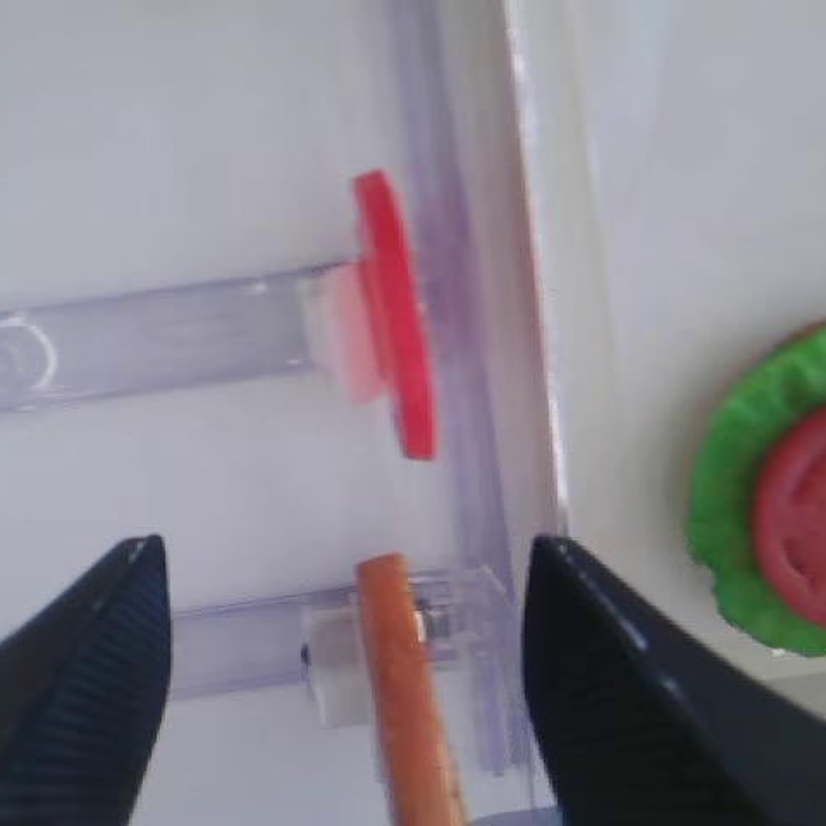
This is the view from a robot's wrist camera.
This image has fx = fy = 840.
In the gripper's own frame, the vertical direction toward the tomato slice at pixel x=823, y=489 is down.
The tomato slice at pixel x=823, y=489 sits 21.5 cm from the gripper's fingertips.
